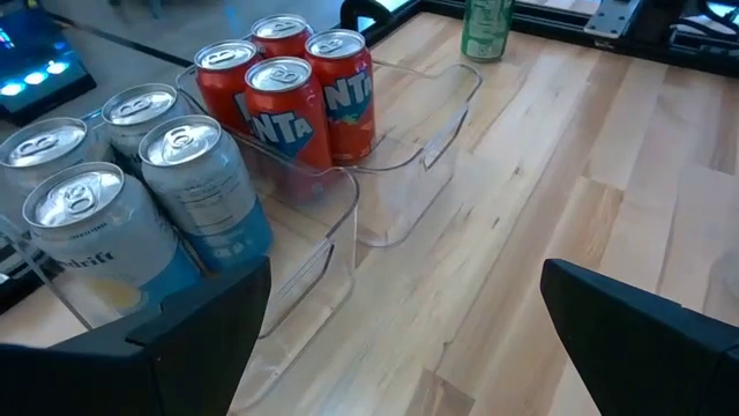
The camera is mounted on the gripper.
[request] For the silver-blue can at pixel (196, 173) to end up at the red can at pixel (340, 58), does it shift right or left?
[reply] right
[request] In the frame, which way do you look from the silver-blue can at pixel (196, 173) to find the red can at pixel (340, 58): down or up?
[reply] up
